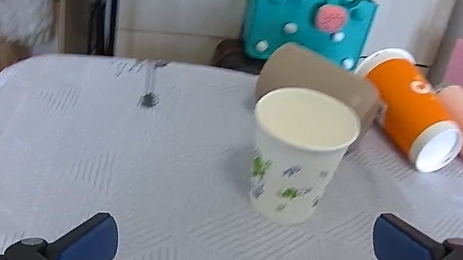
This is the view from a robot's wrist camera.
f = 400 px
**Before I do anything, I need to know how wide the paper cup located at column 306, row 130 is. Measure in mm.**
58 mm

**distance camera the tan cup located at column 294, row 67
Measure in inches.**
14.3 in

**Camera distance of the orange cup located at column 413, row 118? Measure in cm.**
37.5 cm

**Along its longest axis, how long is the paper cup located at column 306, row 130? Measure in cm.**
9.5 cm

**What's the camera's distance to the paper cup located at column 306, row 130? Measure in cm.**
25.0 cm

